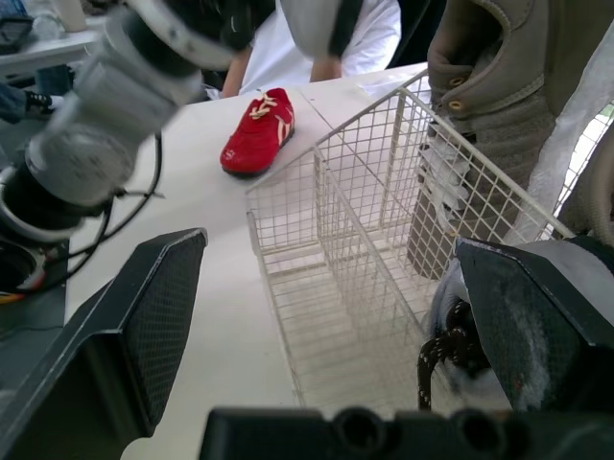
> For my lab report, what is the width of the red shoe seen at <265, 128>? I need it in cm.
Probably around 6.8 cm.
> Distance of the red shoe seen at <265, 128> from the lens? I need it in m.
Its depth is about 0.530 m.
